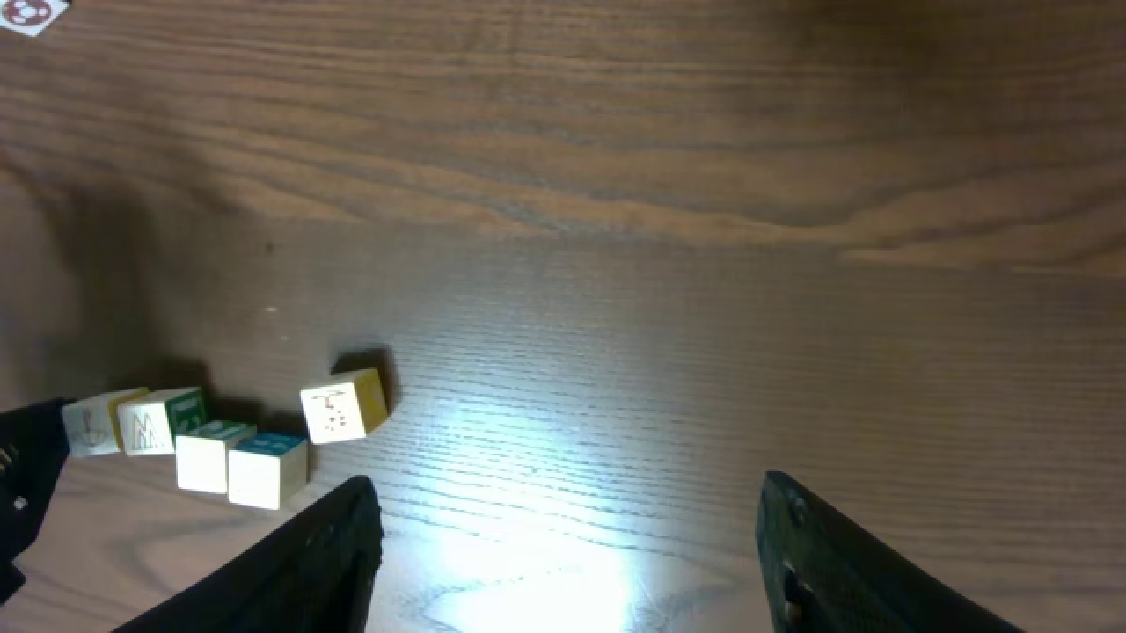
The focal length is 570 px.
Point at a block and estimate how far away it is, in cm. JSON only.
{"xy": [268, 458], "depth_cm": 30.2}
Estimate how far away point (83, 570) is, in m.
0.367
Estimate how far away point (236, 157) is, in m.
0.313
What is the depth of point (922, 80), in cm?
26.2
